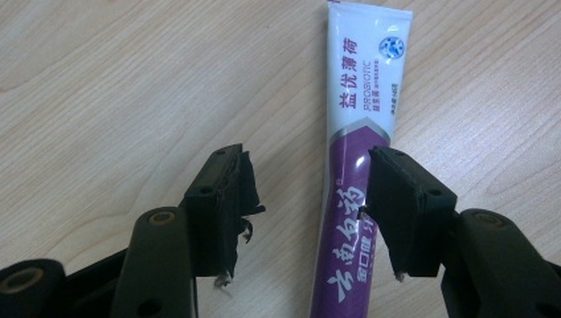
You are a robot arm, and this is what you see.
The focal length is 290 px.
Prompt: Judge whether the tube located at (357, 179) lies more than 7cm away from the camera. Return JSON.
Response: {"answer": true}

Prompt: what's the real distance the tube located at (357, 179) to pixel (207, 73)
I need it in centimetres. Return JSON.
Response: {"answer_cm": 10.3}

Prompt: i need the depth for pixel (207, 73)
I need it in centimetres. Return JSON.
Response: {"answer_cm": 16.6}

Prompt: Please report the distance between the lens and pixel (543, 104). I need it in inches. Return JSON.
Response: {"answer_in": 6.0}

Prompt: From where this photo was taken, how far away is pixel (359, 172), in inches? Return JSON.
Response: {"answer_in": 5.3}

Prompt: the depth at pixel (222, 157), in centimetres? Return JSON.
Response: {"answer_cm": 9.5}

